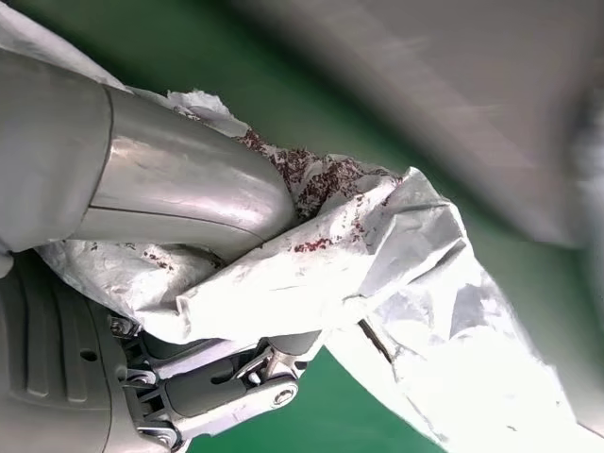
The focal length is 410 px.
<question>How far does the point at (x=473, y=226) sit from the point at (x=593, y=58)?
a) 4.3cm b) 19.9cm c) 2.0cm d) 9.3cm</question>
<answer>d)</answer>
<question>What's the range from the camera to the point at (x=589, y=105)?
a) 19.8cm b) 35.8cm</question>
<answer>a)</answer>
<question>Is the point at (x=473, y=226) at less than 9cm from the camera?
a) Yes b) No</question>
<answer>b)</answer>
<question>Tell me how far into the scene the point at (x=276, y=121) sits, measured from the camera.
a) 31.0cm b) 16.8cm c) 9.2cm</question>
<answer>b)</answer>
<question>How far from the point at (x=526, y=95) is the point at (x=276, y=121)?
a) 1.7cm b) 3.2cm c) 6.1cm d) 11.7cm</question>
<answer>d)</answer>
<question>From the camera, how far is the point at (x=593, y=58)?
a) 30.2cm b) 70.8cm c) 46.2cm d) 19.7cm</question>
<answer>d)</answer>
<question>Please report the distance between the lens and the point at (x=526, y=95).
a) 36.3cm b) 68.1cm c) 19.4cm d) 10.3cm</question>
<answer>c)</answer>
<question>Is the point at (x=444, y=30) at less than 22cm from the camera?
a) No b) Yes</question>
<answer>b)</answer>
